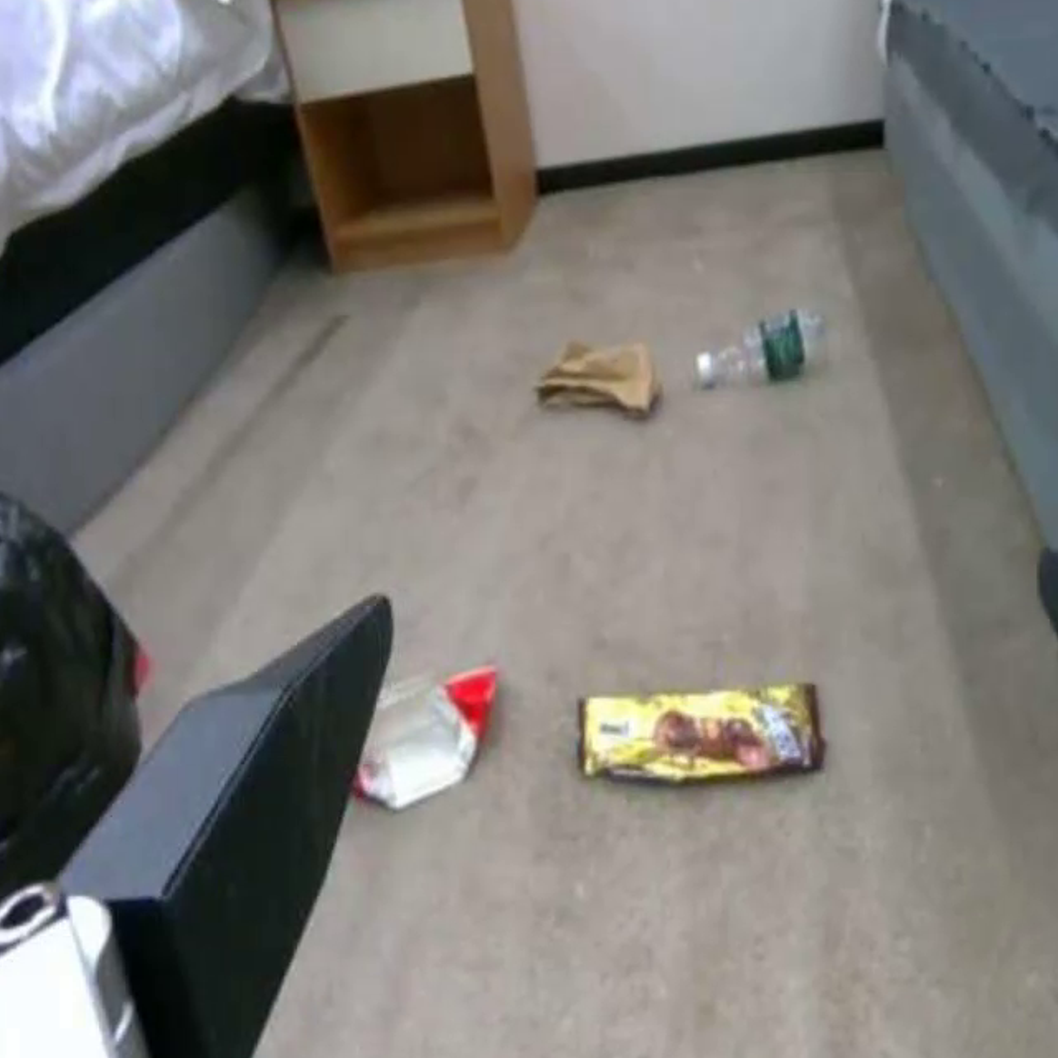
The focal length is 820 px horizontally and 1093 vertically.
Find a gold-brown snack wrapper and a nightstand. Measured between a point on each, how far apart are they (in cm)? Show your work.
Gold-brown snack wrapper: at (717, 733), depth ≈ 68.5 cm
Nightstand: at (403, 56), depth ≈ 156.9 cm
Offset across the image ≈ 95.6 cm
Depth offset = 156.9 - 68.5 = 88.4 cm
Distance = √(offset across the image² + depth offset²) = √(95.6² + 88.4²) = 130.2 cm
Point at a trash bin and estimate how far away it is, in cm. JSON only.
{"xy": [2, 738], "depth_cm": 48.0}
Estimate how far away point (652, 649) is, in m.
0.791
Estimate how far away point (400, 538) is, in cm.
99.2
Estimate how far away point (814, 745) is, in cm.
66.8
